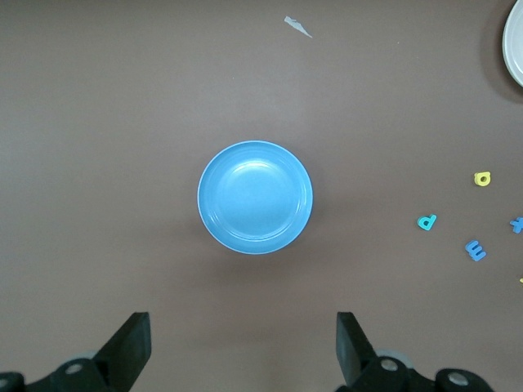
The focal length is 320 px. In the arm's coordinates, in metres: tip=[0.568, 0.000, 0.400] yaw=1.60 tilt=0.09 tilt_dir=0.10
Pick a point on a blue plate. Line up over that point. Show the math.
Blue plate: at (255, 188)
Where the gripper would land: (256, 193)
Gap right in the image ≈ -0.002 m
Gap up in the image ≈ 0.009 m
Image right, in the arm's axes = (cos(yaw), sin(yaw)) = (cos(1.60), sin(1.60)) = (-0.029, 1.000)
Image up, in the arm's axes = (-sin(yaw), cos(yaw)) = (-1.000, -0.029)
Move = gap right × image right + gap up × image up = -0.002 × (-0.029, 1.000) + 0.009 × (-1.000, -0.029) = (-0.009, -0.002) m
Goal = tip + move = (0.568, 0.000) + (-0.009, -0.002) = (0.559, -0.002) m
Length of the move = √((-0.009)² + (-0.002)²) = 0.009 m
Lined up to begin with (within 0.02 m)? 0.009 < 0.02, so yes
